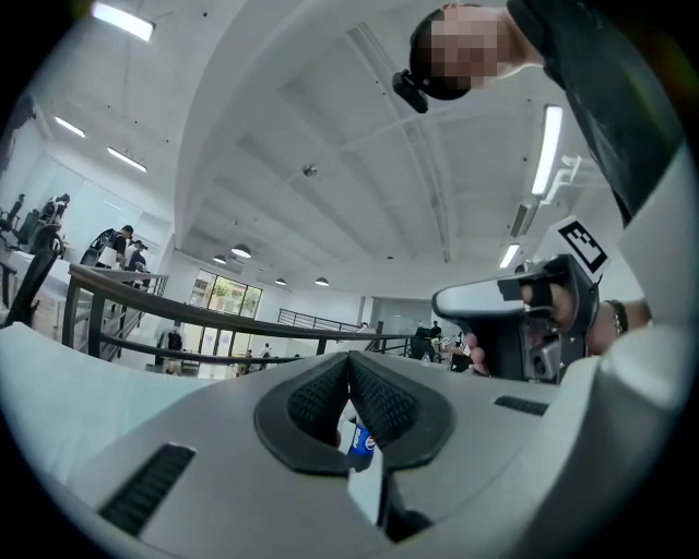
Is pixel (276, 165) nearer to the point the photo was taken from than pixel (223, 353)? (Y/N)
Y.
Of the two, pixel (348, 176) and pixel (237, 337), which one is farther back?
Pixel (237, 337).
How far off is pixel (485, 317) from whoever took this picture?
11 centimeters.
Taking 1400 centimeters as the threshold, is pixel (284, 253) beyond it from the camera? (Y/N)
N.
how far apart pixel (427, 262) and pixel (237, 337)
894 centimeters.
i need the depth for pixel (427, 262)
523 centimeters.
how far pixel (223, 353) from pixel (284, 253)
564 centimeters.
